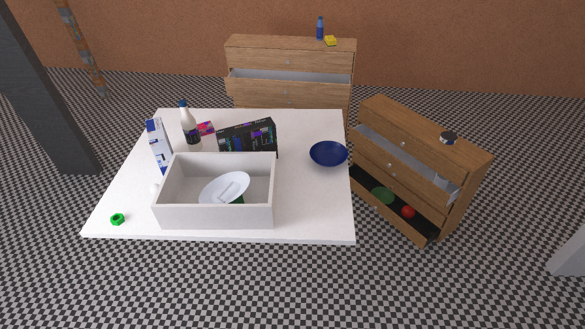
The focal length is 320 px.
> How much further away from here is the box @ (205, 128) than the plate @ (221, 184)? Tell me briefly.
My estimate is 0.26m.
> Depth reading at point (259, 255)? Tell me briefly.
That's 1.96m.
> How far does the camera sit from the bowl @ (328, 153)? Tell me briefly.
Its depth is about 1.35m.
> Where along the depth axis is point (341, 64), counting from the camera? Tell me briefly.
Approximately 2.20m.
